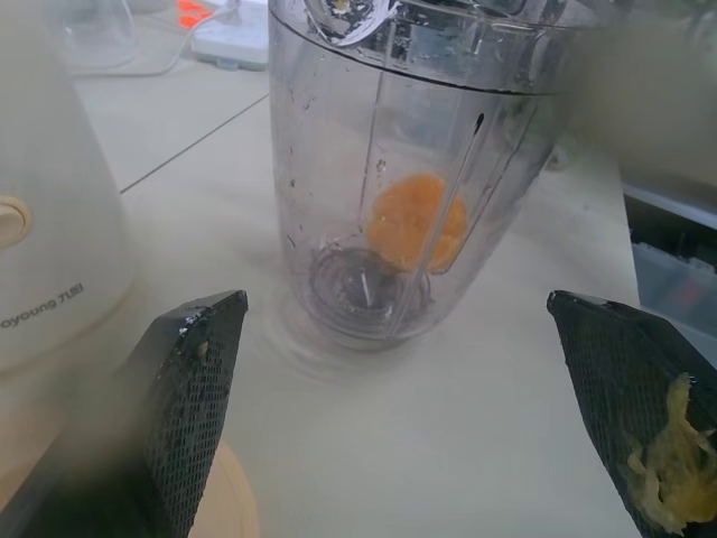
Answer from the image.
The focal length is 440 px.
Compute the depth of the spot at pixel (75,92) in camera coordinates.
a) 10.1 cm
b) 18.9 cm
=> b
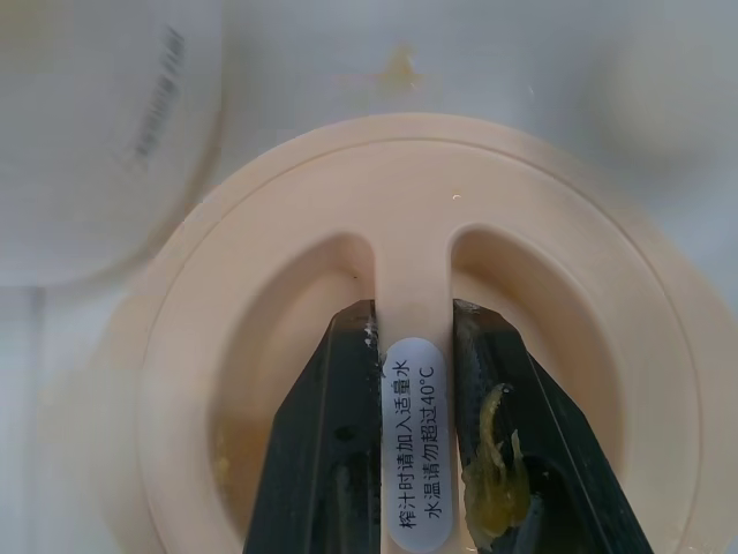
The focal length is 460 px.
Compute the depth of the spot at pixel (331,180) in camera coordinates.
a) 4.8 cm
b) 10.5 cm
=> b
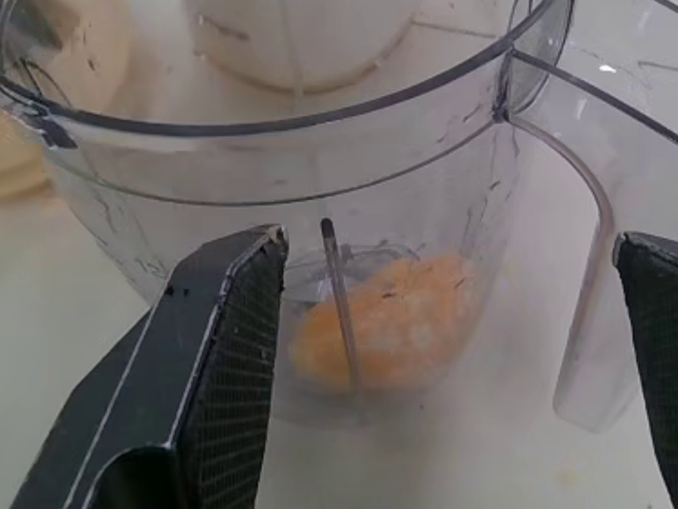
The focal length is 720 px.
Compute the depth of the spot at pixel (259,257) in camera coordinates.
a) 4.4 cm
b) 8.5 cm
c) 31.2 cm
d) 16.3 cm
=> b
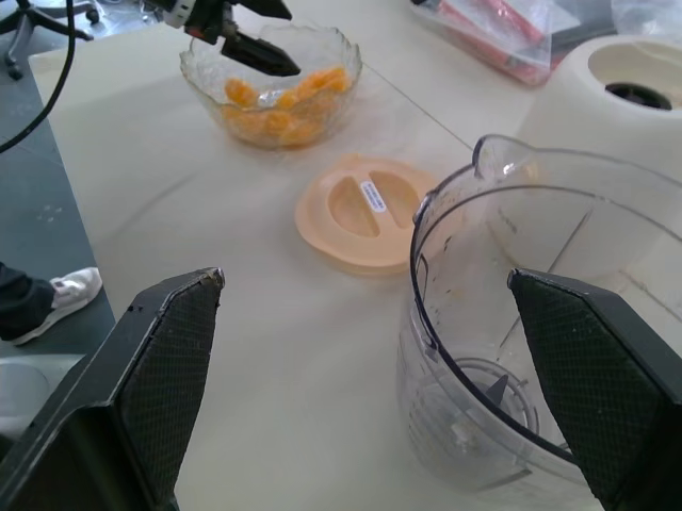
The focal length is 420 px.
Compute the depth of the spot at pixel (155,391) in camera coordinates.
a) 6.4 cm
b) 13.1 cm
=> a
